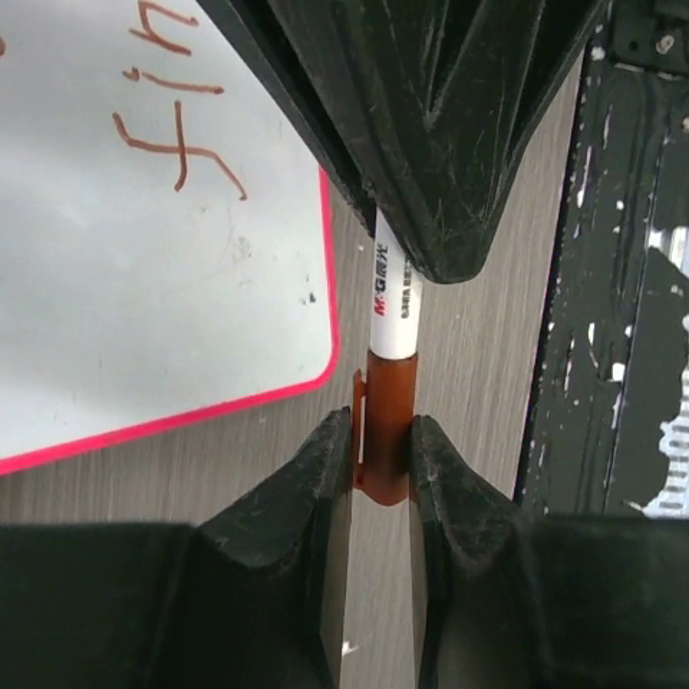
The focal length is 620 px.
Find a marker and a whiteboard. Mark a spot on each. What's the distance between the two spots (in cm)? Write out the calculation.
Marker: pixel (389, 386), depth ~ 13.3 cm
Whiteboard: pixel (55, 257), depth ~ 24.7 cm
Difference in the image plane ~ 14.1 cm
Depth difference = 24.7 - 13.3 = 11.4 cm
Straight-line distance = sqrt(difference in the image plane**2 + depth difference**2) = sqrt(14.1**2 + 11.4**2) = 18.1 cm
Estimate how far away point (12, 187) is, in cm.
23.4
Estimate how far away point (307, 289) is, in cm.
36.2
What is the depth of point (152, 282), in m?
0.283
